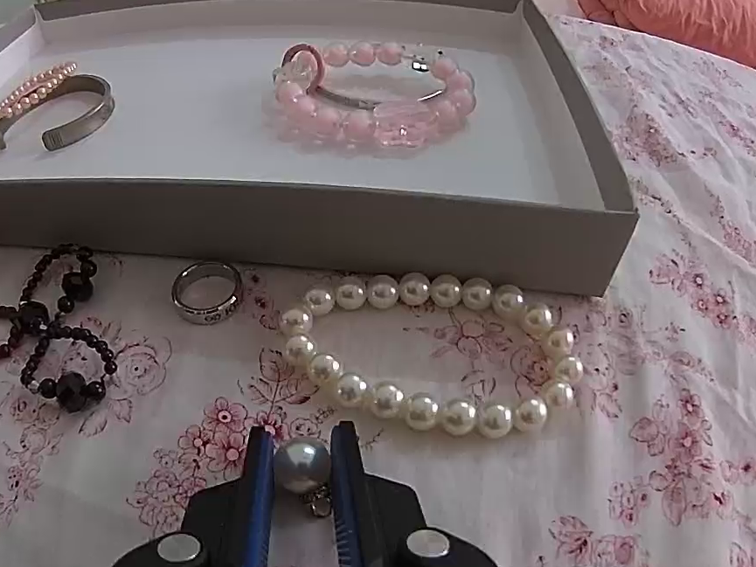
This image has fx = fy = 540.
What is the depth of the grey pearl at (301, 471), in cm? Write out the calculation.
Physical span: about 1.3 cm
Edges: (301, 438), (301, 494)
Span in pixels = 494 - 438 = 56 px
Distance = focal length * physical span / span in pixels = 540 * 1.3 / 56 = 12.5 cm
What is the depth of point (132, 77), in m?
0.263
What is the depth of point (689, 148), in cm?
20.4
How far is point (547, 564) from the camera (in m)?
0.104
